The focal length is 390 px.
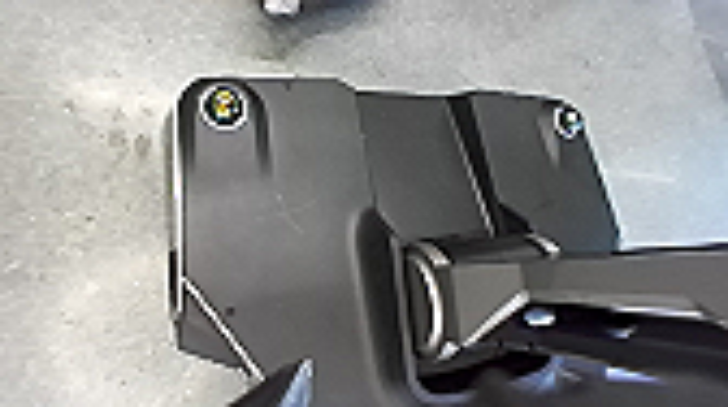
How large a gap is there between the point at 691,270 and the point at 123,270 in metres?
0.74

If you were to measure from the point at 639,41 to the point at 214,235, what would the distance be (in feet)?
4.90

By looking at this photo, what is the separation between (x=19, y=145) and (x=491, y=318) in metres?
0.76

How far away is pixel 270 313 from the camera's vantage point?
41.4 cm

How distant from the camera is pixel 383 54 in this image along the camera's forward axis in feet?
3.02

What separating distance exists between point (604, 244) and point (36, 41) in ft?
3.29

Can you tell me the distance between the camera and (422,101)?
64.4 centimetres

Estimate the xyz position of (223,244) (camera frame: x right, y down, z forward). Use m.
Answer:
(-0.152, 0.045, 0.425)

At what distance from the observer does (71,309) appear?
0.63m

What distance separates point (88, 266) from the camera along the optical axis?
0.65m

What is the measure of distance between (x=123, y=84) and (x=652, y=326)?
0.82 m

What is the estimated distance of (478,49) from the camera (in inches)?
40.65

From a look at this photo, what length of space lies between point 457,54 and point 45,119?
2.884 ft

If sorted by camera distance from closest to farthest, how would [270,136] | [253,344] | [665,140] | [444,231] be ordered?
[253,344] < [270,136] < [444,231] < [665,140]

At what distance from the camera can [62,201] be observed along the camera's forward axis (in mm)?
651

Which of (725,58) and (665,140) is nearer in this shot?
(665,140)

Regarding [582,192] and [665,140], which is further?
[665,140]

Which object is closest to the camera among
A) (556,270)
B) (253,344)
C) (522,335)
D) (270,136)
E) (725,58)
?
(556,270)

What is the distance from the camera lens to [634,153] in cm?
118.8

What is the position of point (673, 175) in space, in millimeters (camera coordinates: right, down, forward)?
(976, -87, 1238)

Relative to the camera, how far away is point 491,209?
22.81 inches

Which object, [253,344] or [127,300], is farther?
[127,300]

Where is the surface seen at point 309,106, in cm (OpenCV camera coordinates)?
(-7.0, -12.6, 50.9)
